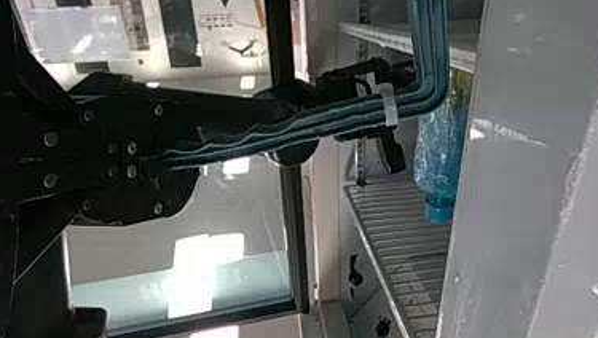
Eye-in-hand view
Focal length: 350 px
Depth reading at the spot at (377, 160), in millimeters? 649
Depth reading at the spot at (586, 279), in millimeters? 89
Depth reading at the spot at (373, 292), in millimeters? 746
Depth reading at the spot at (444, 318), in millimeters? 145
Depth reading at the spot at (496, 93), in millimeters? 96
Depth reading at the spot at (369, 78), in millimeters? 467
